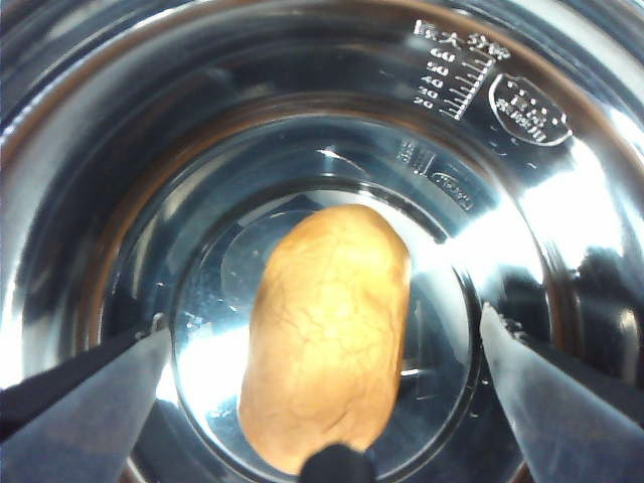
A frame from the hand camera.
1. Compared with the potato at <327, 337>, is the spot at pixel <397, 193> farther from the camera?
Yep.
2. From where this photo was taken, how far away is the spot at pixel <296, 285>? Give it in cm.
13.3
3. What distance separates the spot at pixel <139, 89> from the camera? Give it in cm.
11.9
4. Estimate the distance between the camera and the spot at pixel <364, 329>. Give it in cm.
12.8
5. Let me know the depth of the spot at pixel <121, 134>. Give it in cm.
12.8
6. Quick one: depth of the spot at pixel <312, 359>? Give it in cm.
12.6
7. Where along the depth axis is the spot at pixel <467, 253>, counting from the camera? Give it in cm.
17.6
